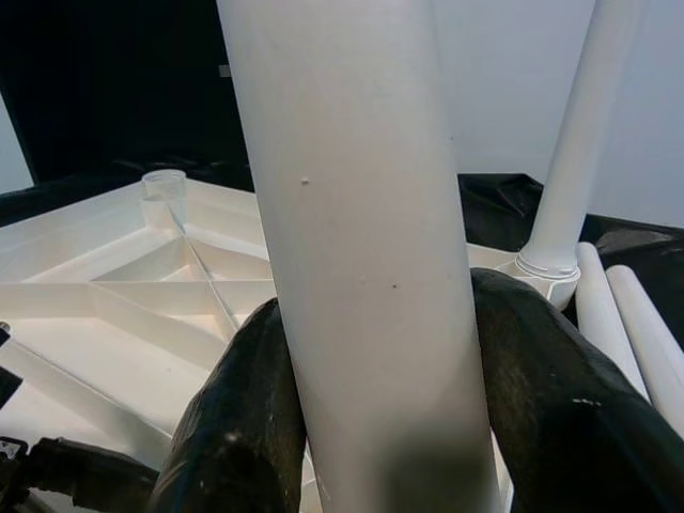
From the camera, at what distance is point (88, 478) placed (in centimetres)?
19.6

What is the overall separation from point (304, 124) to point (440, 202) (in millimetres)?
25

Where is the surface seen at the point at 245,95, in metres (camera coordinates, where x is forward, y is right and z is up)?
(0.069, -0.016, 0.025)

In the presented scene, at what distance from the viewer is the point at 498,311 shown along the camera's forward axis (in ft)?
0.237

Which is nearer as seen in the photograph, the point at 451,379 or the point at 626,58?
the point at 451,379

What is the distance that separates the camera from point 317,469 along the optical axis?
79 mm

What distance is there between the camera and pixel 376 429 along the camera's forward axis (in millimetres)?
71

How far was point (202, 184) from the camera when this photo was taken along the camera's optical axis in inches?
21.13

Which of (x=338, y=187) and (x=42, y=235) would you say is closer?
(x=338, y=187)

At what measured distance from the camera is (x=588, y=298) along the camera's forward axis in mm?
409

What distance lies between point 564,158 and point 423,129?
0.323 metres

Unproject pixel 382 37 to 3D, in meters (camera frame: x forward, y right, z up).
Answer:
(0.064, 0.006, 0.031)

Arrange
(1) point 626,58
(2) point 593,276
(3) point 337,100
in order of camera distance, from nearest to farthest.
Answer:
(3) point 337,100, (1) point 626,58, (2) point 593,276

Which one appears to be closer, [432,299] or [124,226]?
[432,299]

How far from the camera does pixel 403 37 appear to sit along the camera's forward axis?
2.56 inches

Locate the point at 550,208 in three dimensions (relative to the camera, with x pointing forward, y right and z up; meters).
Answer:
(0.362, 0.174, 0.035)

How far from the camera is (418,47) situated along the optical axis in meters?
0.067

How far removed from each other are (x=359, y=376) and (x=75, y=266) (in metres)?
0.443

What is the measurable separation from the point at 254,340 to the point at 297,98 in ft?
0.130

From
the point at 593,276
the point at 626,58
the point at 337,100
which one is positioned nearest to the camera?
the point at 337,100

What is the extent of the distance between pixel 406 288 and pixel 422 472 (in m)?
0.032

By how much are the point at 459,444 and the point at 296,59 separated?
67mm

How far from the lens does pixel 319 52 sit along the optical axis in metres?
0.063
